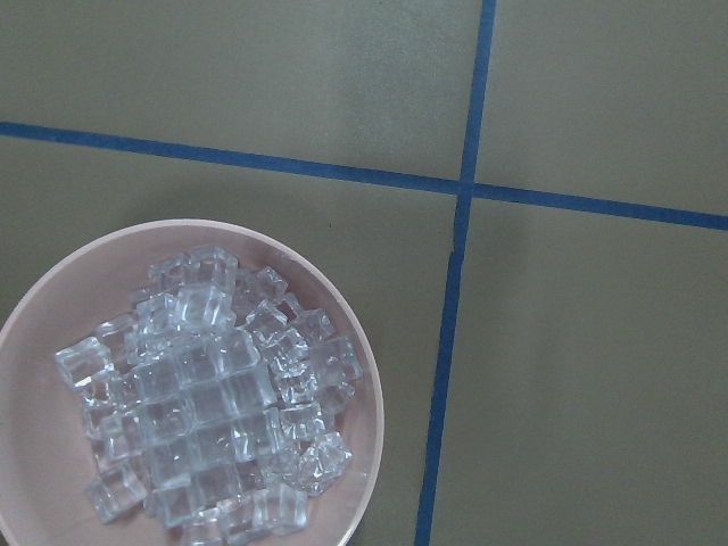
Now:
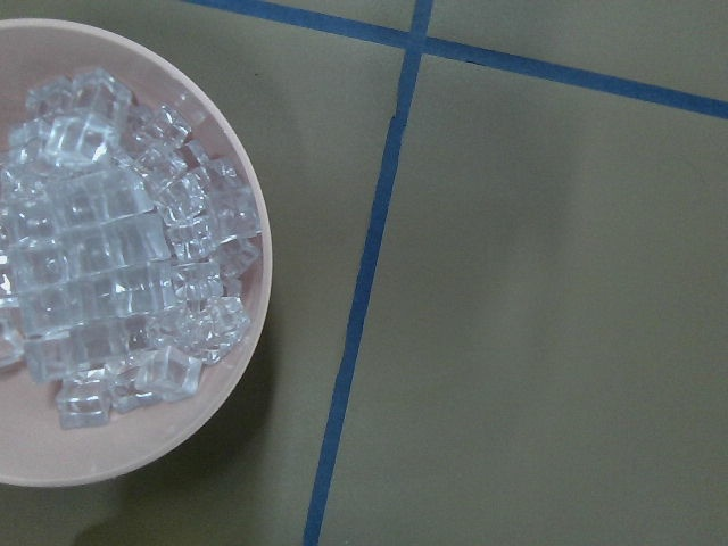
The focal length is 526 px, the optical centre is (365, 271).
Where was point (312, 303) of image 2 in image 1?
[393, 425]
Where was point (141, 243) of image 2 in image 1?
[255, 393]
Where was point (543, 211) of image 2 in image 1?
[593, 325]
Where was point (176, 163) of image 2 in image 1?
[280, 318]
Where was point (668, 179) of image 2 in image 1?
[699, 288]
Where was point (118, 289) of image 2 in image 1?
[236, 435]
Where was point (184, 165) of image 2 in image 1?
[286, 318]
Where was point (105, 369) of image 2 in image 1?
[218, 507]
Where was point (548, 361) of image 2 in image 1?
[615, 463]
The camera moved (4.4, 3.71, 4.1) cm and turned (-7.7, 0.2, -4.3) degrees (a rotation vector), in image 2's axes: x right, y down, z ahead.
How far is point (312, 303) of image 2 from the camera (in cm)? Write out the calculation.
In image 1: (393, 425)
Lens distortion: small
With the camera's turn undone = (393, 425) rotated by (7.7, -0.2, 4.3) degrees = (382, 352)
Parallax in x = 382 - 312 = 70 px
Pixels from centre = 382 - 365 = 17 px
Depth = (focal length × move right - pixels from centre × move ahead) / parallax = (526 × 4.4 - 17 × 4.1) / 70 = (2314.4 - 69.7) / 70 = 2244.7 / 70 = 32.1 cm
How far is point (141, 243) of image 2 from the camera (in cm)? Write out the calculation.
In image 1: (255, 393)
Lens distortion: small
With the camera's turn undone = (255, 393) rotated by (7.7, -0.2, 4.3) degrees = (249, 312)
Parallax in x = 249 - 141 = 108 px
Pixels from centre = 249 - 365 = -116 px
Depth = (focal length × move right - pixels from centre × move ahead) / parallax = (526 × 4.4 - (-116) × 4.1) / 108 = (2314.4 - (-475.6)) / 108 = 2790 / 108 = 25.8 cm
